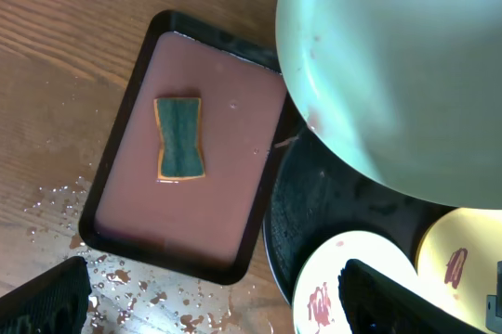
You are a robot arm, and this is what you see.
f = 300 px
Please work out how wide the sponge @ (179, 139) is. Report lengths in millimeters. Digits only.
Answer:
42
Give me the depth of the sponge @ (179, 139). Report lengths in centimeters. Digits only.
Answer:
35.2
